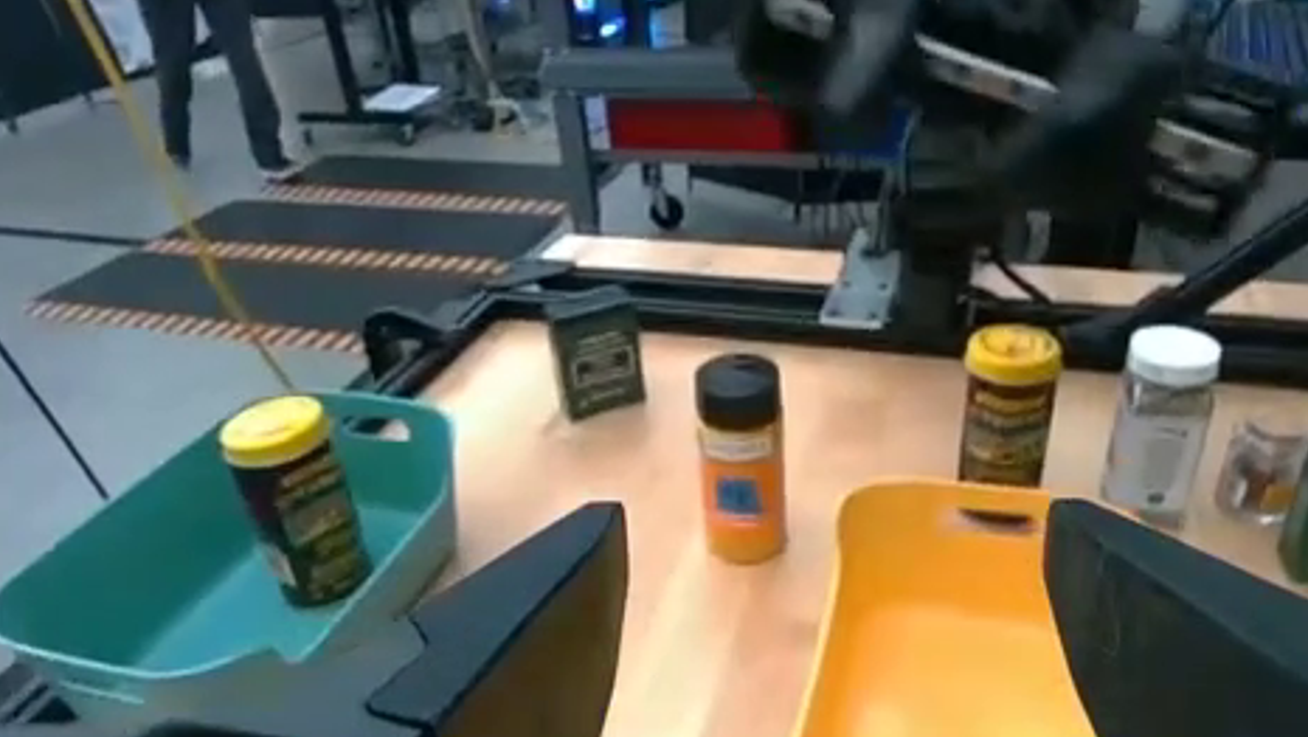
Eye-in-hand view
1. How far from the camera would you say the yellow bin at x=918, y=668 is?
A) 17 inches B) 35 inches
A
2. Give the true size of the black-lidded orange jar at x=735, y=454 along its longest axis.
A) 5 inches B) 2 inches C) 10 inches
A
3. distance the black-lidded orange jar at x=735, y=454 and the yellow bin at x=918, y=668
I need it in inches.
6 inches
